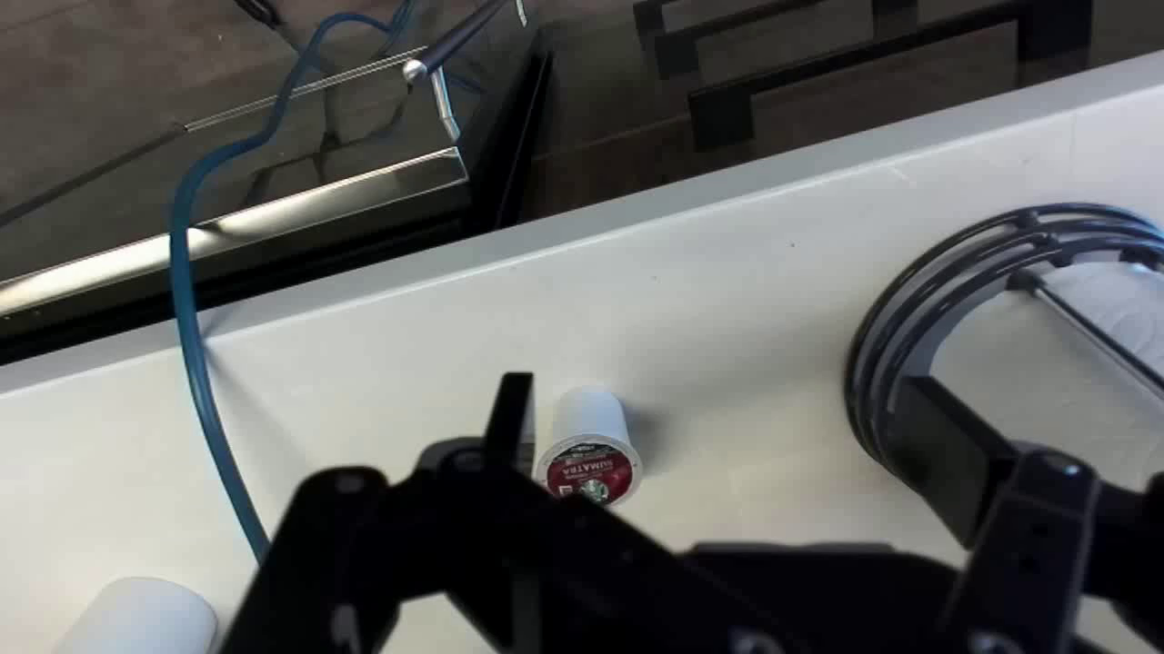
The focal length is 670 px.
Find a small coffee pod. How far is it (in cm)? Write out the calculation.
Pixel: (590, 444)
Endpoints: (553, 436), (639, 455)
Apparent size = √((639 − 553)² + (455 − 436)²) = 88 px
Real size ≈ 3.9 cm
Depth = focal length × real size / apparent size = 670 × 3.9 / 88 = 29.7 cm
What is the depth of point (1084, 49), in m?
0.36
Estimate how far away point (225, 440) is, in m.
0.31
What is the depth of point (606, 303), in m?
0.31
